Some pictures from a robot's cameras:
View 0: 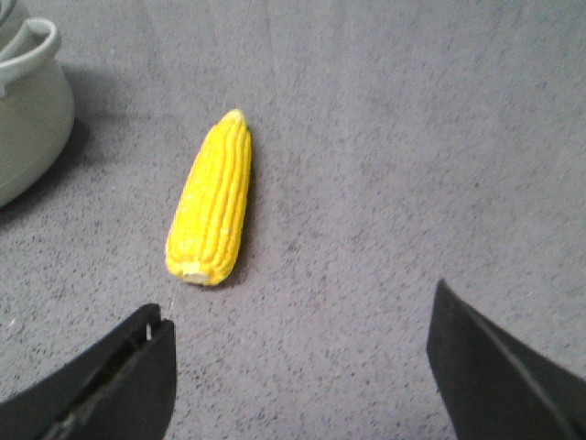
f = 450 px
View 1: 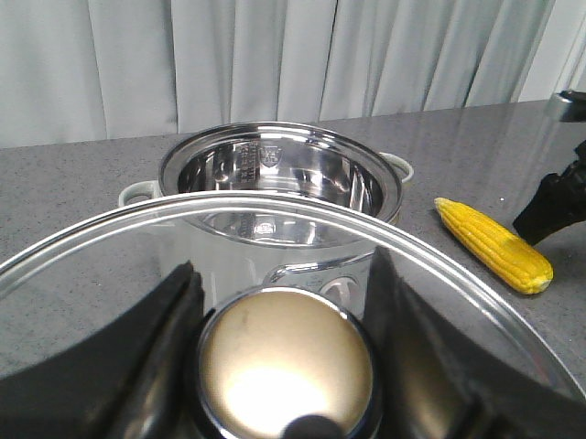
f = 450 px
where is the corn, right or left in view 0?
left

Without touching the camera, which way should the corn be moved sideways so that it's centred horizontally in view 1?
left

